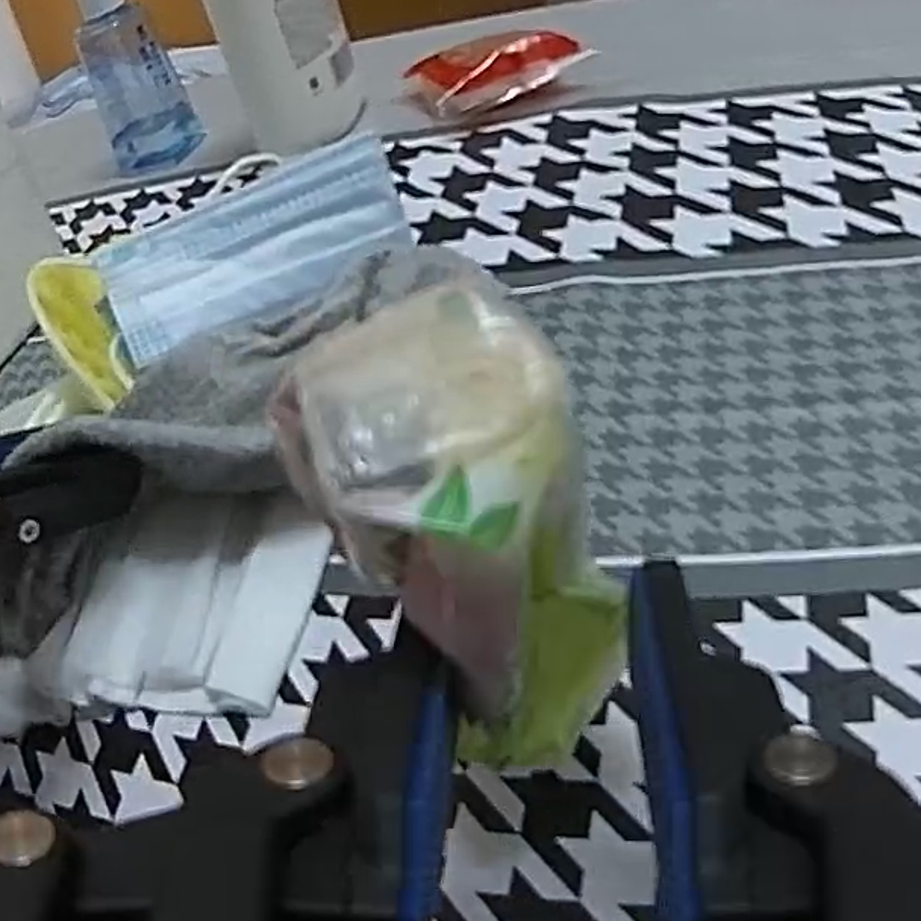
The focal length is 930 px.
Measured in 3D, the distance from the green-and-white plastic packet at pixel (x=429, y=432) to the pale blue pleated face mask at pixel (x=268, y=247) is 19 cm.
